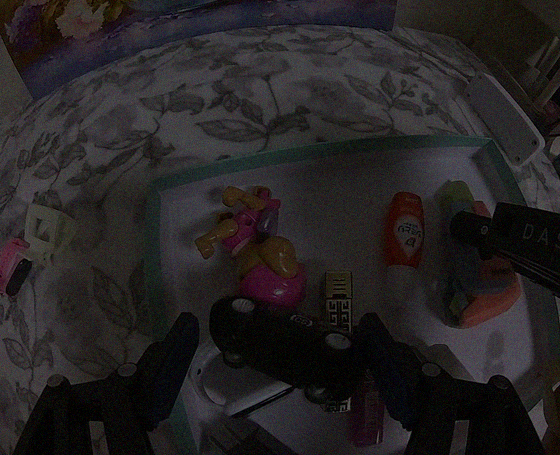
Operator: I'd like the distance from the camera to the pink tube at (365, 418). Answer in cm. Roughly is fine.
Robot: 12
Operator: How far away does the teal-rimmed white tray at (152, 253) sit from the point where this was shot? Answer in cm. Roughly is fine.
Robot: 15
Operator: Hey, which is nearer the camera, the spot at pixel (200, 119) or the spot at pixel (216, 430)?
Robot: spot at pixel (216, 430)
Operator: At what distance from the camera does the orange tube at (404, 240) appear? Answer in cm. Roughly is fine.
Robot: 15
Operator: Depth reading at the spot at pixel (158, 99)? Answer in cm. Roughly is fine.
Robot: 22
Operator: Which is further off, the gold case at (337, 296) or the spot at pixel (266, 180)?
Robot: spot at pixel (266, 180)
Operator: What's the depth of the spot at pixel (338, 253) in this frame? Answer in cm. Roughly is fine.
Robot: 17
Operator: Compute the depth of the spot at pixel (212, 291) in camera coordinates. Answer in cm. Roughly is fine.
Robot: 16
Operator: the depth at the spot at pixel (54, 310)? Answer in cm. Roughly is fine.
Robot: 15
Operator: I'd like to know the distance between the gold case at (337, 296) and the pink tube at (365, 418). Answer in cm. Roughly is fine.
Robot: 8
